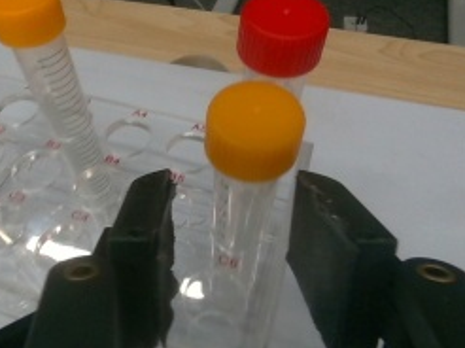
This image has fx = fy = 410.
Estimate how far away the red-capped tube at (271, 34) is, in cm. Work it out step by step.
Real span ≈ 2.0 cm
Endpoints: (239, 24), (322, 50)
Apparent span = √((322 − 239)² + (50 − 24)²) = 87 px
Depth = focal length × real span ÷ apparent span = 410 × 2.0 ÷ 87 = 9.4 cm
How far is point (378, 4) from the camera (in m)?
1.391
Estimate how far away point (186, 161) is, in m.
0.144
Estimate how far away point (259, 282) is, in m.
0.115
